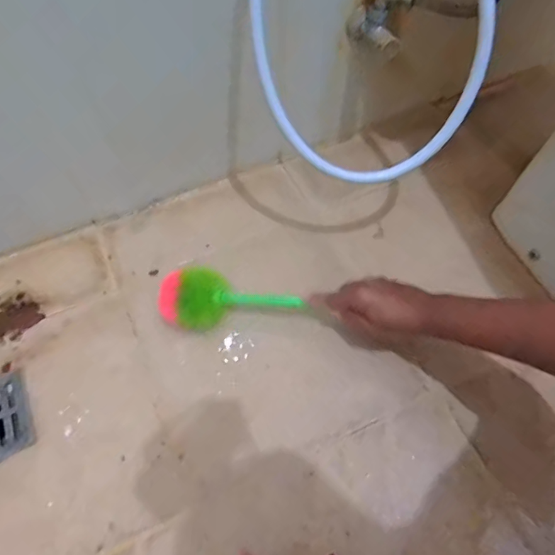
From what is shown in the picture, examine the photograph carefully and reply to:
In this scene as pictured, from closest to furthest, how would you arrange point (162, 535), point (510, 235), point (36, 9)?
point (162, 535)
point (36, 9)
point (510, 235)

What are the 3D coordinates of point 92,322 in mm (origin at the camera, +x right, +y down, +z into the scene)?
(-240, 58, 610)

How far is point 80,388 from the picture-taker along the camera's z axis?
56.7 centimetres

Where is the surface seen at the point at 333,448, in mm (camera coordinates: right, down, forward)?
(62, 191, 530)

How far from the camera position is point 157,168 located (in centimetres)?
65.2

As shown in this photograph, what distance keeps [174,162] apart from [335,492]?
1.498ft

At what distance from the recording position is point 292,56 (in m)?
0.634

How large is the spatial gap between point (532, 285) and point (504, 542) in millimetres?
318

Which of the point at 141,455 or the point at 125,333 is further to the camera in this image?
the point at 125,333

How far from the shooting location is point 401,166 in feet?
1.785

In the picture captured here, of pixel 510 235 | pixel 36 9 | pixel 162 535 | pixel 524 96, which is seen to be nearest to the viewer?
pixel 162 535

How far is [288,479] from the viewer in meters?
0.513

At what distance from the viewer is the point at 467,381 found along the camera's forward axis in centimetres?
56.4

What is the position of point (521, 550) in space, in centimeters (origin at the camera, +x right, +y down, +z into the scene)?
(24.9, 27.9, 49.2)

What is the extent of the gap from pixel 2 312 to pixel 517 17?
2.521 feet

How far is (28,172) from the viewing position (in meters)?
0.623

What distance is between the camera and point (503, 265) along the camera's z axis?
66.2 centimetres

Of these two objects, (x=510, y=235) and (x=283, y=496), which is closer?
(x=283, y=496)

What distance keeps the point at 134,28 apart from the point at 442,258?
0.498 metres

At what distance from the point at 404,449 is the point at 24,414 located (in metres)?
0.443

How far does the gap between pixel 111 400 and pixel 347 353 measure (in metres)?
0.288

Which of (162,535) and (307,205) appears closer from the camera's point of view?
(162,535)

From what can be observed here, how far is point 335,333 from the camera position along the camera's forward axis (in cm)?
58.8
